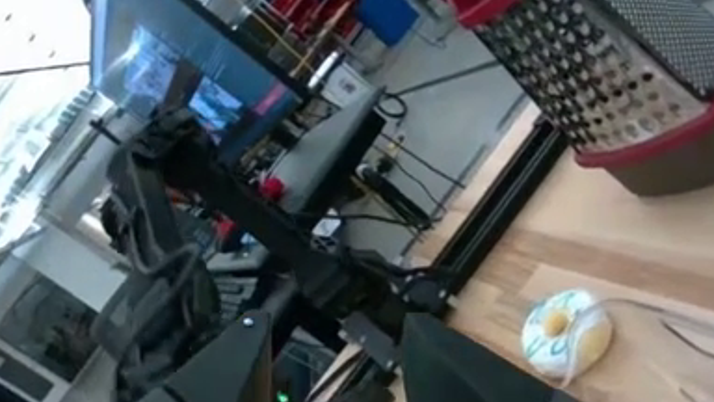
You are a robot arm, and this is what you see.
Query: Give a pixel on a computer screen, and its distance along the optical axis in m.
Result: <179, 54>, 1.142 m
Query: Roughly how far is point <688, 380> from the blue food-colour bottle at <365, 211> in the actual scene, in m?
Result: There isn't a blue food-colour bottle in this view.
